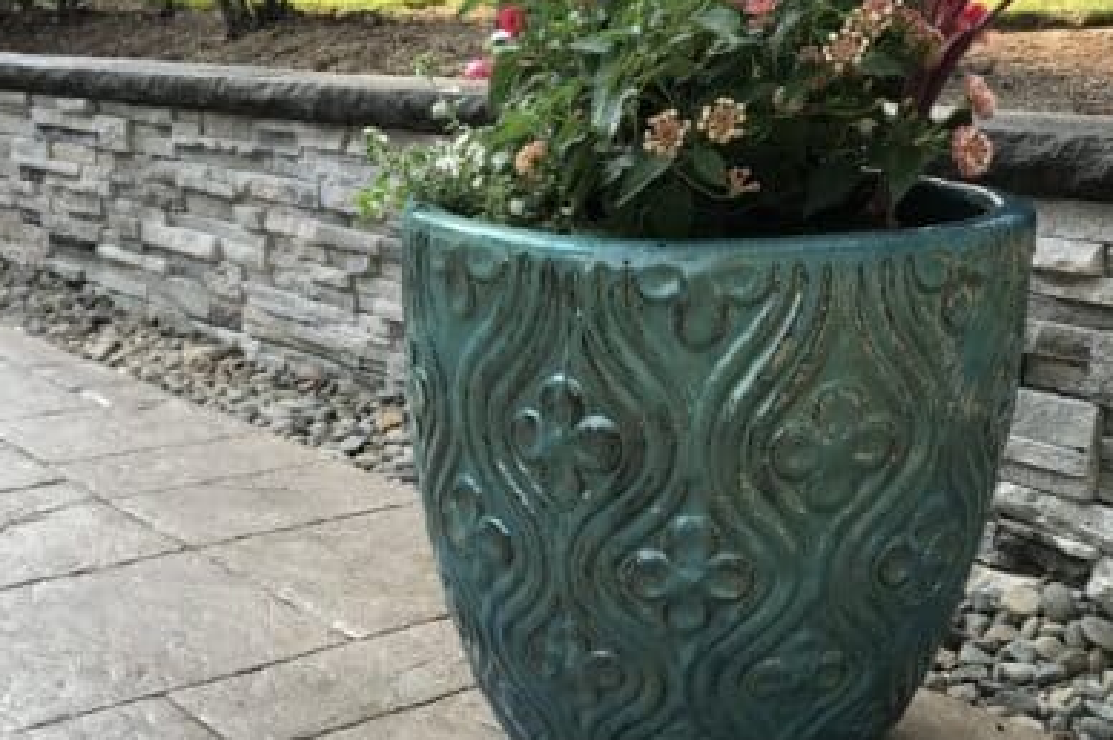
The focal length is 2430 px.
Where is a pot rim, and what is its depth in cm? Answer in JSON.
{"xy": [755, 248], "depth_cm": 169.4}
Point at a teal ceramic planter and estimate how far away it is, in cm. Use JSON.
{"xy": [709, 483], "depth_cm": 172.4}
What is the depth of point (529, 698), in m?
1.882
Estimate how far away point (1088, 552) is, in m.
2.346
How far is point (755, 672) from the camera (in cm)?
179.3
